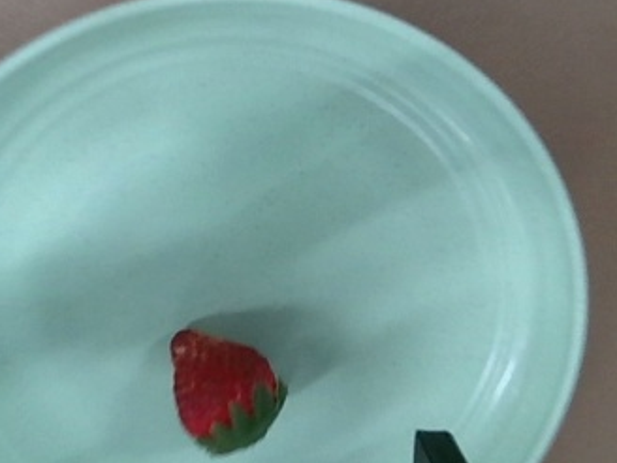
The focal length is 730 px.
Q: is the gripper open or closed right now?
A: I can't tell, since only a small dark tip that may be part of the gripper shows at the bottom edge.
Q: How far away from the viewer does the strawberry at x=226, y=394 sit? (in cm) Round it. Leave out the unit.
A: 20
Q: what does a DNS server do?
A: It translates domain names into IP addresses.
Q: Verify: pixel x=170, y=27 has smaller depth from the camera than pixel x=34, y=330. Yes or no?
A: yes
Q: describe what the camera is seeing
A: A red strawberry with a green leafy cap sits on a pale green plate on a brownish surface, with a small dark object poking in at the bottom edge.
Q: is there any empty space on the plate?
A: Yes, most of the plate's surface is bare.
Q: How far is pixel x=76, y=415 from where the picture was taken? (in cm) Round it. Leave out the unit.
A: 22
